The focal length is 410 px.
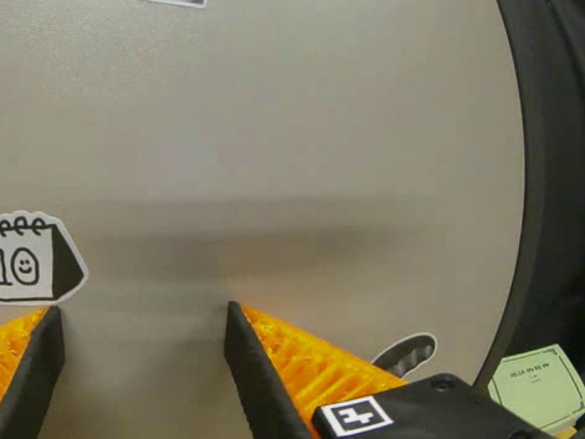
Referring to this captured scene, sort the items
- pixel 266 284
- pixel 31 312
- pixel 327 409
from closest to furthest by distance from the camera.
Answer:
pixel 327 409 → pixel 31 312 → pixel 266 284

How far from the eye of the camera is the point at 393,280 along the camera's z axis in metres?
0.190

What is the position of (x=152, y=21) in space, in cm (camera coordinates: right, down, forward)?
(-4.8, -8.3, 12.4)

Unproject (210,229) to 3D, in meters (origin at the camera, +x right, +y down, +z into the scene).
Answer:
(-0.031, 0.004, 0.152)

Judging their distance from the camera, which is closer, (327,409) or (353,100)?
(327,409)

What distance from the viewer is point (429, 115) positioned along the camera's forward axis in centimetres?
18.6

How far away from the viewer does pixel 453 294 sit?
0.205 m

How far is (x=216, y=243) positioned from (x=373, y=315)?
0.090 meters

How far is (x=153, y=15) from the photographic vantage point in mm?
124

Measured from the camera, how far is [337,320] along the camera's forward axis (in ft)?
0.598

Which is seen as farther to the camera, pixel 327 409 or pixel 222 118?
pixel 222 118

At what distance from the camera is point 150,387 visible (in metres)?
0.156

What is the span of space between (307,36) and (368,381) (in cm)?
14.6

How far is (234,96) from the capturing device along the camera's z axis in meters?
0.143

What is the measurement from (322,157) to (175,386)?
12.8 centimetres

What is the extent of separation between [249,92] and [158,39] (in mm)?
42

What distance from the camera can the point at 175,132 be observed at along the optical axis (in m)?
0.134

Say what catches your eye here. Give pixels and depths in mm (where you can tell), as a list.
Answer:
- calendar sticker [27, 260]
- light grey door [188, 161]: 140 mm
